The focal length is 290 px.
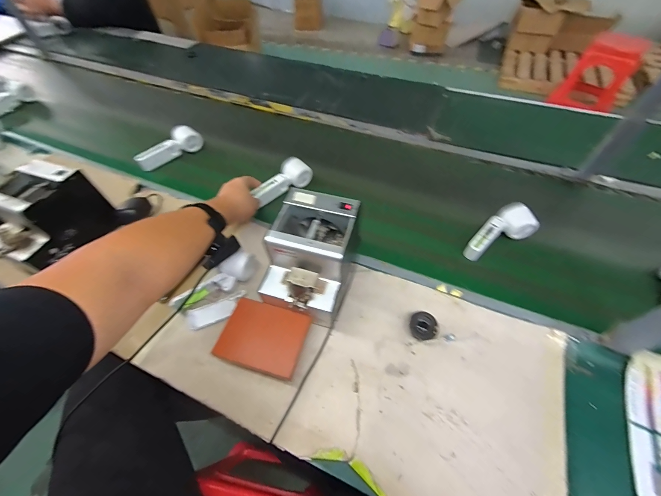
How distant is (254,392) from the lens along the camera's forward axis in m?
0.45

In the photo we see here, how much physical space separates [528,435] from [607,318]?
0.899ft

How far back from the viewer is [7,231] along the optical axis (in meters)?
0.56

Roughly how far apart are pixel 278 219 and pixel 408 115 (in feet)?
2.72

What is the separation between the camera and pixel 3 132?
3.137 feet

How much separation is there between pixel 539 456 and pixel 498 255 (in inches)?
15.20

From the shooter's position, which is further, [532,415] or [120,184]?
[120,184]

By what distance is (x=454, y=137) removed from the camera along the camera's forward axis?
3.324 feet

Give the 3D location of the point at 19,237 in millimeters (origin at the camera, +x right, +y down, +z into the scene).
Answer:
(-595, -21, 556)

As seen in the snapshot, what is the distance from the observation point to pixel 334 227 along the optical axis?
1.689 ft

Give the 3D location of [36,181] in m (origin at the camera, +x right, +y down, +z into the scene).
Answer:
(-0.599, -0.135, 0.591)

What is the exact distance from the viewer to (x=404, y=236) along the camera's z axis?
0.72 metres

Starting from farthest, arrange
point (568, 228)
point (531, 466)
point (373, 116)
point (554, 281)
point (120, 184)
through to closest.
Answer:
point (373, 116) > point (120, 184) > point (568, 228) > point (554, 281) > point (531, 466)

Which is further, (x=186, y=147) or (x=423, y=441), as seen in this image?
(x=186, y=147)

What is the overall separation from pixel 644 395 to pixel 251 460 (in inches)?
38.40

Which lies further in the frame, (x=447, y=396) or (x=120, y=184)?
(x=120, y=184)

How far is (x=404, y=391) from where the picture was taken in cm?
45.1

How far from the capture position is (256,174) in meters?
0.90

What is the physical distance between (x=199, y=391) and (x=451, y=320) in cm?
43.2

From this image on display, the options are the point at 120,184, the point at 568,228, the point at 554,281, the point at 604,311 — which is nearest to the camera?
the point at 604,311

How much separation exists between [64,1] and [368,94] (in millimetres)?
1897

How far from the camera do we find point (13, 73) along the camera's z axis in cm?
153.3

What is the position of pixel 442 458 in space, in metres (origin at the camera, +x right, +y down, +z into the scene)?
(0.155, 0.291, 0.402)
